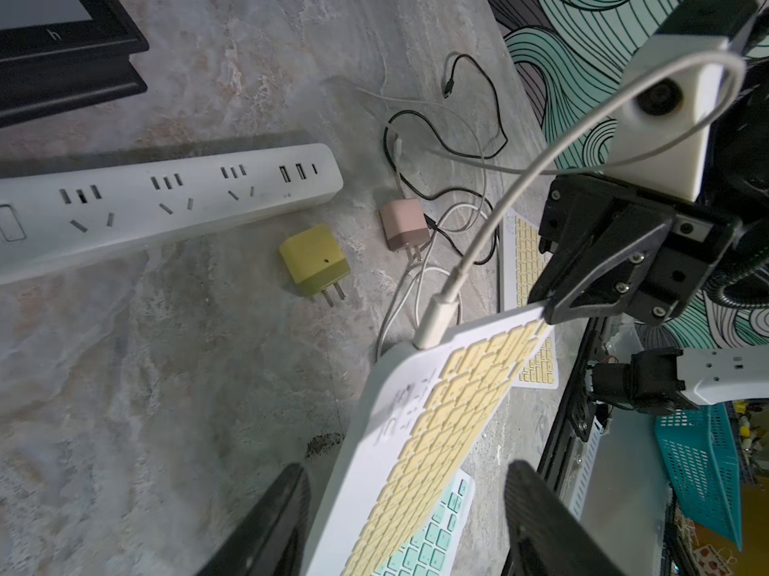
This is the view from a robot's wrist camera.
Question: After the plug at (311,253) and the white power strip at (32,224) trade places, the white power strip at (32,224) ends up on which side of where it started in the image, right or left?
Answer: Right

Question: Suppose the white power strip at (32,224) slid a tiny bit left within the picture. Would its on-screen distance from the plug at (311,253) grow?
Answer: Yes

